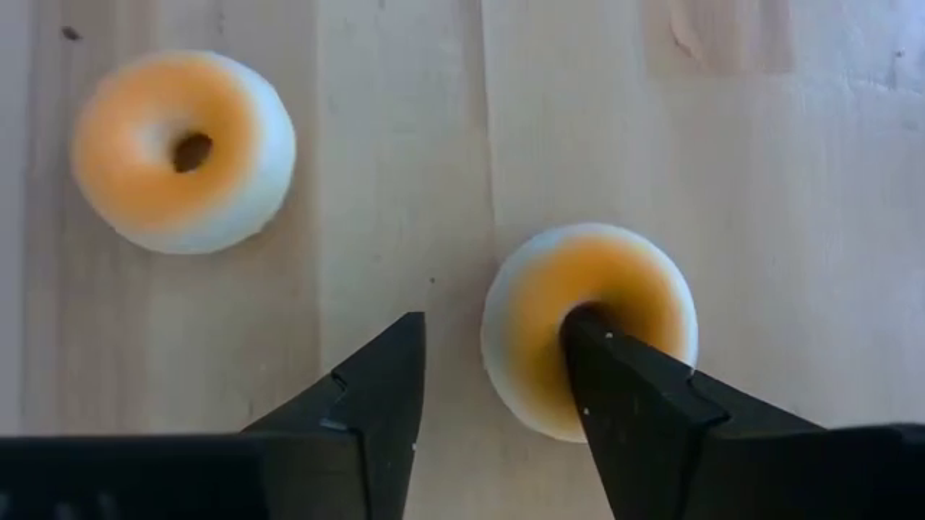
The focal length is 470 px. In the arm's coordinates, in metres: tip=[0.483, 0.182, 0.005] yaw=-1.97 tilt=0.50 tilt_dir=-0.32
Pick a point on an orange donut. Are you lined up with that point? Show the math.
Orange donut: at (636, 289)
Where the gripper would land: (505, 337)
Error right in the picture: about 0.027 m
Error up in the picture: about 0.010 m
Picture right, in the arm's axes = (cos(yaw), sin(yaw)) = (cos(-1.97), sin(-1.97)) = (-0.389, -0.921)
Picture up, in the arm's axes = (-sin(yaw), cos(yaw)) = (0.921, -0.389)
Move = error right * picture right + error up * picture up = 0.027 * (-0.389, -0.921) + 0.010 * (0.921, -0.389) = (-0.001, -0.029) m
Goal = tip + move = (0.483, 0.182) + (-0.001, -0.029) = (0.482, 0.153) m
Distance to move = sqrt((-0.001)^2 + (-0.029)^2) = 0.029 m
Lined up (within 0.02 m)? 0.029 >= 0.02, so no
